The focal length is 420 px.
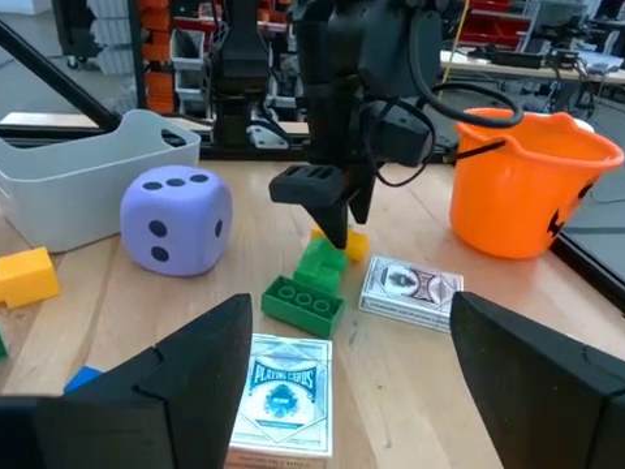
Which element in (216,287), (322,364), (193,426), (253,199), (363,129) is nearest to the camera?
(193,426)

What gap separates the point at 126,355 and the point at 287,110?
202.3 cm

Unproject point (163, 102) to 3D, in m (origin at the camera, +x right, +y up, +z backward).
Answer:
(-0.856, 0.757, -2.403)

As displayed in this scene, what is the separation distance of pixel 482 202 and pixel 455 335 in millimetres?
378

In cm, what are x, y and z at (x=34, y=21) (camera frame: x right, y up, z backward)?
(-262.3, 200.6, -391.5)

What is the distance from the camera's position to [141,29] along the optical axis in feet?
7.385

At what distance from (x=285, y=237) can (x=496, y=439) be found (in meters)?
0.391

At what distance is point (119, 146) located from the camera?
0.517m

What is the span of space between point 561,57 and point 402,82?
8.661ft

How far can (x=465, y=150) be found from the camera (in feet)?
1.448

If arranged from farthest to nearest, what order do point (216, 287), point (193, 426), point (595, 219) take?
point (595, 219)
point (216, 287)
point (193, 426)

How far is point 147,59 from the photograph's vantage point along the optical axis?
2335 mm

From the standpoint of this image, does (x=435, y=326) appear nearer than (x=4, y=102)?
Yes

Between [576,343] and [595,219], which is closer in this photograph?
[576,343]

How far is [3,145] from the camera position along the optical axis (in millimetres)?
425

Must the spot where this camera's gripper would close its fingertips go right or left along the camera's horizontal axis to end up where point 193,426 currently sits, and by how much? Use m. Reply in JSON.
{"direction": "left", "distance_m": 0.029}

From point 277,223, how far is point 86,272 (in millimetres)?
206

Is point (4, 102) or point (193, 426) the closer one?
point (193, 426)

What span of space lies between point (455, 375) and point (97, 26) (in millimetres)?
2632

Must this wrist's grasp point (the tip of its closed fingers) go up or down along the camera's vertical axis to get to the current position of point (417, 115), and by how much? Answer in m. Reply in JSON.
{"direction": "up", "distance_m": 0.117}

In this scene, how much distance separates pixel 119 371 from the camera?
64 mm

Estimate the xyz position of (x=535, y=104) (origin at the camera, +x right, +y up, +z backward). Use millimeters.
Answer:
(1975, 1146, -3726)

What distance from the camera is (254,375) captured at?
285mm

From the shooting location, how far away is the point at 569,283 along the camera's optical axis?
45.2cm

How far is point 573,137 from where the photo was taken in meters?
0.479

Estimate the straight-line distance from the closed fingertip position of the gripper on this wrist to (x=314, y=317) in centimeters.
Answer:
23.0

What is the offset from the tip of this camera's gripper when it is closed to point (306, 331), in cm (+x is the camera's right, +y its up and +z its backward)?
(-1.5, -6.1, -23.9)
